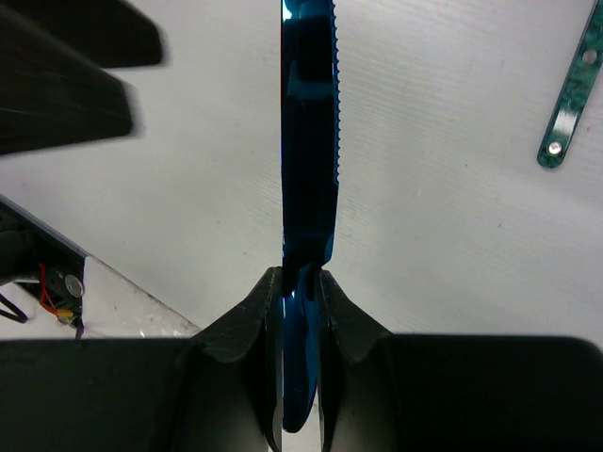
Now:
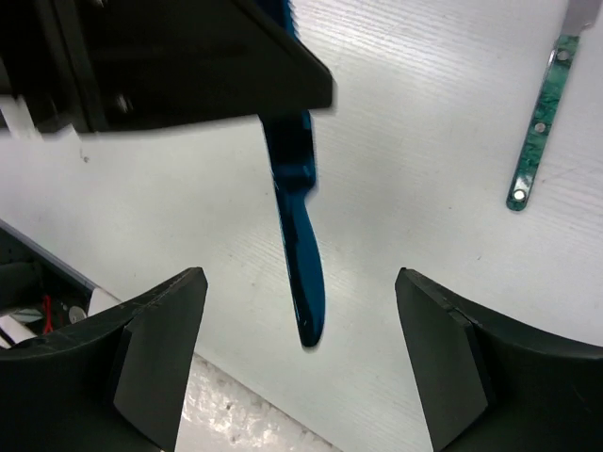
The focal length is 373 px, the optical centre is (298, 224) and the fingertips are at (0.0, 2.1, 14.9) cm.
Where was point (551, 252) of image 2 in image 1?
[591, 218]
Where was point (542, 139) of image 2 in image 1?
[592, 73]
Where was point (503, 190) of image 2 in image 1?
[535, 145]
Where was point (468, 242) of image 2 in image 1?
[488, 206]
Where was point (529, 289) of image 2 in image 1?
[558, 261]
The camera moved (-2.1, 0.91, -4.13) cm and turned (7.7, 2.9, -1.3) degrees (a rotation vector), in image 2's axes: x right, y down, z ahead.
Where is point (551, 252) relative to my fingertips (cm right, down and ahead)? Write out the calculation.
Match in image 1: (591, 218)
Lens distortion: small
Corrected for the turn = (591, 218) rotated by (-7.7, -2.9, 1.3) degrees = (563, 274)
Parallax in y = 274 - 252 = 22 px
Pixels from centre = 274 - 224 = 50 px
Depth = (focal length · move down - pixels from centre · move ahead) / parallax = (373 · 0.91 - 50 · (-4.13)) / 22 = (339.43 - (-206.5)) / 22 = 545.93 / 22 = 24.8 cm
Right of the camera ≈ 17.1 cm
Down from the camera ≈ 1.9 cm
From the fingertips = (right, down, depth) - fingertips = (17.1, 1.9, 24.8) - (0.0, 2.1, 14.9) = (17.1, -0.2, 9.9) cm
Between the fingers? no
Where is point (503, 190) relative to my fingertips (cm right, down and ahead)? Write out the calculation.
Match in image 1: (535, 145)
Lens distortion: small, but there's too little parallax to triangulate reliably
Estimated depth ≈ 26.2 cm
Right of the camera ≈ 14.6 cm
Down from the camera ≈ -2.4 cm
From the fingertips = (right, down, depth) - fingertips = (14.6, -2.4, 26.2) - (0.0, 2.1, 14.9) = (14.6, -4.5, 11.3) cm
Between the fingers? no
